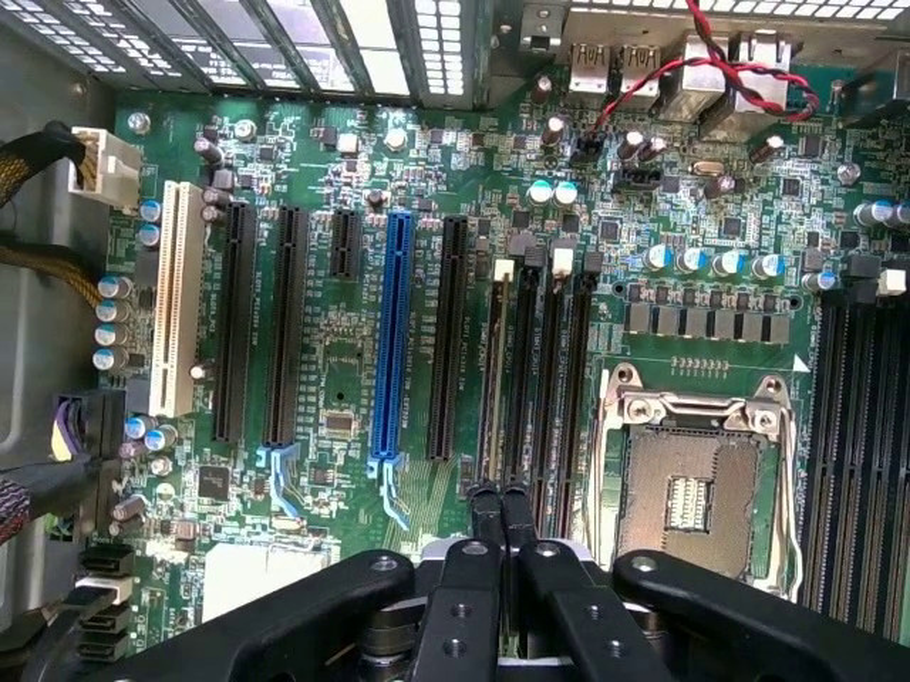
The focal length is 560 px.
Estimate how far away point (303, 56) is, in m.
0.182
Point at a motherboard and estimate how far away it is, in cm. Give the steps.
Location: (374, 311)
Opposite edges: (105, 371), (815, 366)
Size in pixels = √((815 - 105)² + (371 - 366)²) = 710 px
Physical size ≈ 27.2 cm
Depth = focal length · physical size / size in pixels = 560 · 27.2 / 710 = 21.5 cm
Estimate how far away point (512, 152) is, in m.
0.211
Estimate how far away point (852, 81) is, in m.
0.200
